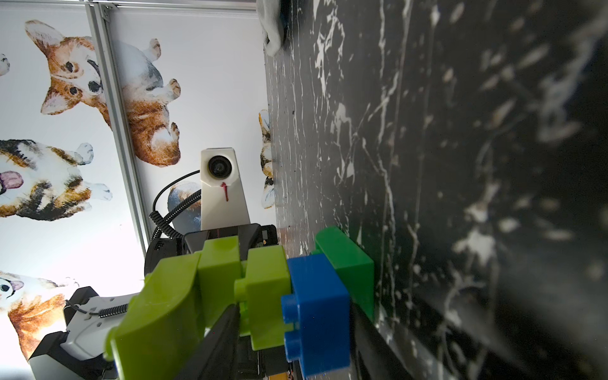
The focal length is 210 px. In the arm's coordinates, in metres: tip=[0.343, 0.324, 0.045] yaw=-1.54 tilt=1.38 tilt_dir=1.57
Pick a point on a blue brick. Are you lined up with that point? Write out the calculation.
Blue brick: at (317, 345)
Spot straight below the gripper: (296, 314)
Gap right in the image ≈ 0.017 m
Gap up in the image ≈ 0.006 m, after correcting for the viewing angle (in raw pixels, the point is below the landing spot)
Image right, in the arm's axes = (cos(yaw), sin(yaw)) = (cos(-1.54), sin(-1.54)) = (0.031, -1.000)
Image up, in the arm's axes = (-sin(yaw), cos(yaw)) = (1.000, 0.031)
Move = gap right · image right + gap up · image up = 0.017 · (0.031, -1.000) + 0.006 · (1.000, 0.031) = (0.007, -0.017) m
Goal = tip + move = (0.343, 0.324) + (0.007, -0.017) = (0.350, 0.307) m
Length of the move = √(0.007² + (-0.017)²) = 0.018 m
Lined up (within 0.02 m)? 0.018 < 0.02, so yes
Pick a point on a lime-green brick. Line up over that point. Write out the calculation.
Lime-green brick: at (264, 284)
Spot straight below the gripper: (296, 314)
Gap right in the image ≈ 0.000 m
Gap up in the image ≈ 0.019 m
Image right, in the arm's axes = (cos(yaw), sin(yaw)) = (cos(-1.54), sin(-1.54)) = (0.031, -1.000)
Image up, in the arm's axes = (-sin(yaw), cos(yaw)) = (1.000, 0.031)
Move = gap right · image right + gap up · image up = 0.000 · (0.031, -1.000) + 0.019 · (1.000, 0.031) = (0.019, 0.001) m
Goal = tip + move = (0.343, 0.324) + (0.019, 0.001) = (0.362, 0.325) m
Length of the move = √(0.019² + 0.001²) = 0.019 m
Lined up already (within 0.02 m)? 0.019 < 0.02, so yes
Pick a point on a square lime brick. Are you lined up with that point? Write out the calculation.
Square lime brick: at (220, 271)
Spot straight below the gripper: (296, 314)
Gap right in the image ≈ -0.015 m
Gap up in the image ≈ 0.015 m
Image right, in the arm's axes = (cos(yaw), sin(yaw)) = (cos(-1.54), sin(-1.54)) = (0.031, -1.000)
Image up, in the arm's axes = (-sin(yaw), cos(yaw)) = (1.000, 0.031)
Move = gap right · image right + gap up · image up = -0.015 · (0.031, -1.000) + 0.015 · (1.000, 0.031) = (0.015, 0.015) m
Goal = tip + move = (0.343, 0.324) + (0.015, 0.015) = (0.358, 0.339) m
Length of the move = √(0.015² + 0.015²) = 0.021 m
Lined up (within 0.02 m)? 0.021 ≥ 0.02, so no
